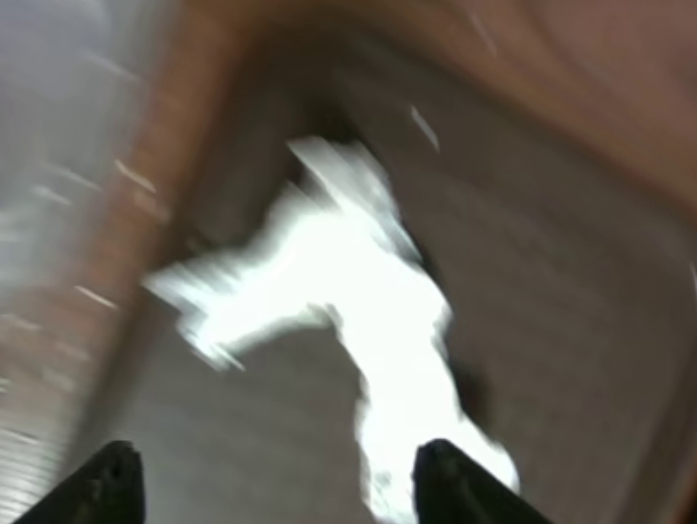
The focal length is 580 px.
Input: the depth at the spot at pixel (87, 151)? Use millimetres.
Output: ~217 millimetres
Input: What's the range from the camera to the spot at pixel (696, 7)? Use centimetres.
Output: ~31.6 centimetres
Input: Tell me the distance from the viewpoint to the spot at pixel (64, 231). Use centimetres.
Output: ~21.7 centimetres
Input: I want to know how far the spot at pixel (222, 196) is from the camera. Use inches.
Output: ~9.4 inches
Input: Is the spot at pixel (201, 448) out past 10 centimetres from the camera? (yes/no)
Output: Yes
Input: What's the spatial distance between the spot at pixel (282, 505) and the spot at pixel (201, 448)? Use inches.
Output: ~1.9 inches
